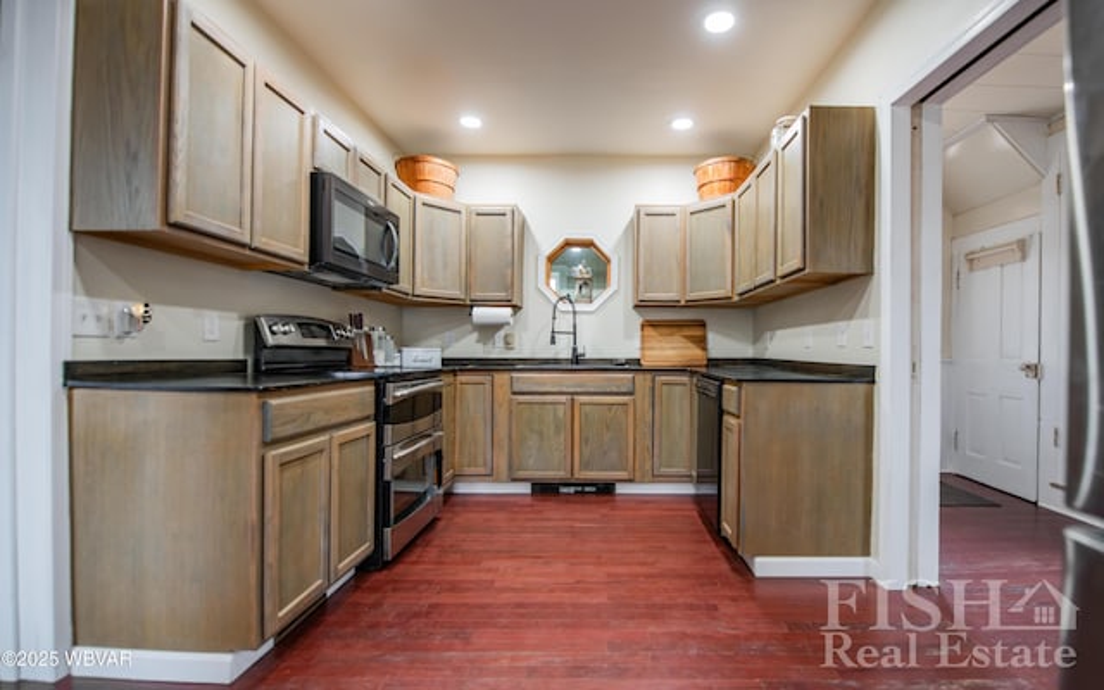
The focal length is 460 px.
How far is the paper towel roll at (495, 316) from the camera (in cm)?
365.6
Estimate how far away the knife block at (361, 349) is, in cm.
274.8
